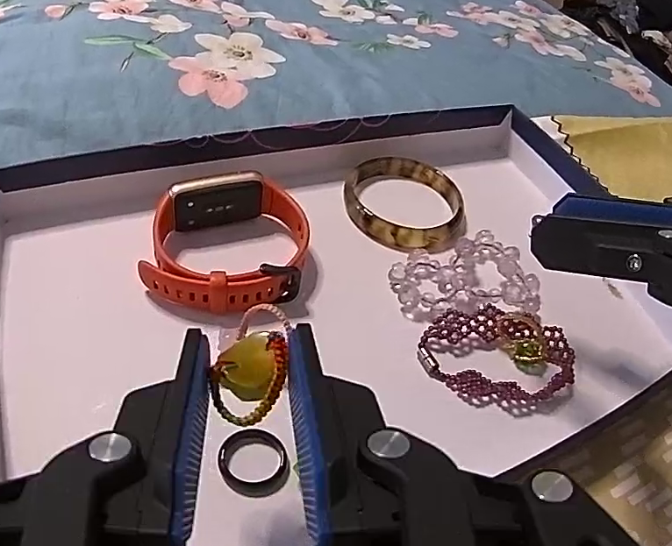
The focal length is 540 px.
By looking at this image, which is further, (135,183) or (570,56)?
(570,56)

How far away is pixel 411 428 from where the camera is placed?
18.9 cm

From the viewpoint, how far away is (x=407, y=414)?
0.193 metres

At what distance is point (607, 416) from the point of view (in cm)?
16.7

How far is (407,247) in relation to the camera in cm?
25.1

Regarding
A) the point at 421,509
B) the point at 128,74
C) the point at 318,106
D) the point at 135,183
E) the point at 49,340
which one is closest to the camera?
the point at 421,509

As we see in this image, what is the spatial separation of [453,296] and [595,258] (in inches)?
2.96

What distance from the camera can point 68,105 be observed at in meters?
0.391

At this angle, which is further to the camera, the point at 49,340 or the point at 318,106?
the point at 318,106

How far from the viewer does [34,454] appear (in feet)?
0.506

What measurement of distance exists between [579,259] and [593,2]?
1767mm

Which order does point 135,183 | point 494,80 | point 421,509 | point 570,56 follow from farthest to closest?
point 570,56 > point 494,80 > point 135,183 > point 421,509

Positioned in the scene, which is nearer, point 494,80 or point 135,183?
point 135,183

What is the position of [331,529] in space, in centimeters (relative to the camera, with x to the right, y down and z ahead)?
(0.1, 3.5, 6.8)

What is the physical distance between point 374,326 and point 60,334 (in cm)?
12.4

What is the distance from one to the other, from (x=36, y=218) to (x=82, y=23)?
363 mm

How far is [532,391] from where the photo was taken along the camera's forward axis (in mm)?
206

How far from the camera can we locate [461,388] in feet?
0.663

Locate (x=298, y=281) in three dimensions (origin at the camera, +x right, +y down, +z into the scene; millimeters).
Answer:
(-15, 3, 213)

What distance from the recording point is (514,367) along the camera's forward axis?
213 mm

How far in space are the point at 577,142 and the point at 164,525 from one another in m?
0.360

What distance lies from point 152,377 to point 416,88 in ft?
1.418

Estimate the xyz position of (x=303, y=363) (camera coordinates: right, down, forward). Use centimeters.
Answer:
(-0.6, 1.8, 10.6)
